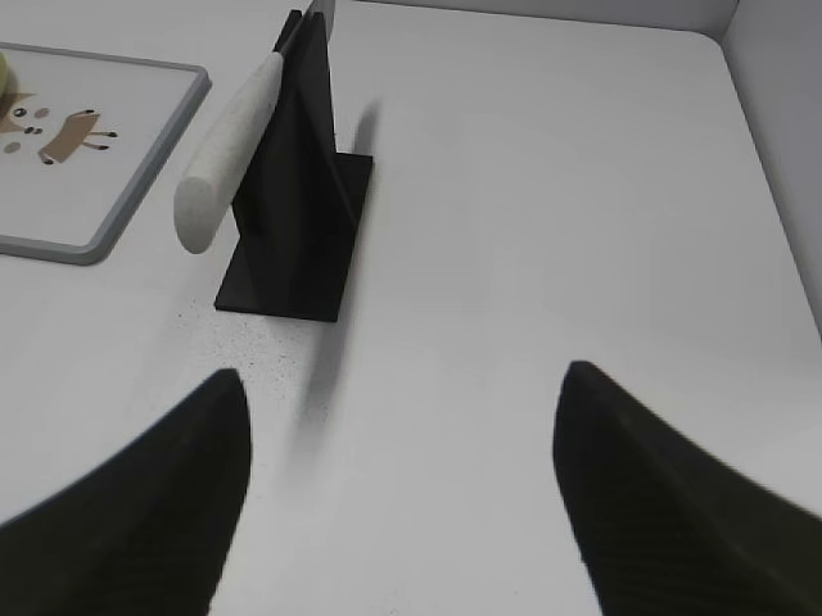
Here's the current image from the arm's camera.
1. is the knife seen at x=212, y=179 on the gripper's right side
No.
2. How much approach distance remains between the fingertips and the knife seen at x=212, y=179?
15.6 centimeters.
